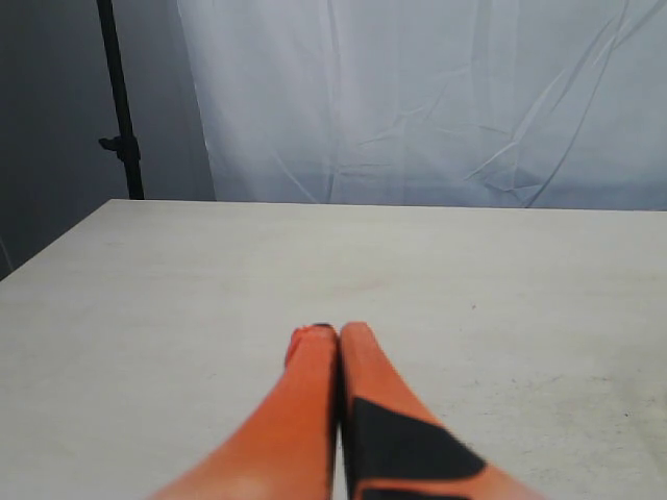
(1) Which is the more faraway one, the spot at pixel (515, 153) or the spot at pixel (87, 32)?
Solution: the spot at pixel (87, 32)
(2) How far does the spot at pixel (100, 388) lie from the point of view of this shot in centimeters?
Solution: 39.5 centimetres
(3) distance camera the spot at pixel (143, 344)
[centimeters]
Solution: 44.1 centimetres
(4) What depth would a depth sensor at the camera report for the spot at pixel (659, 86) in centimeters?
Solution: 65.5 centimetres
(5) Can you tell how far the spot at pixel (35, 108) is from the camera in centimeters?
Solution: 93.1 centimetres
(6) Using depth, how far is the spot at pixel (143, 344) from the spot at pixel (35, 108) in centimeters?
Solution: 68.8 centimetres
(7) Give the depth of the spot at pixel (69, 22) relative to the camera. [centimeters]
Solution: 84.7 centimetres
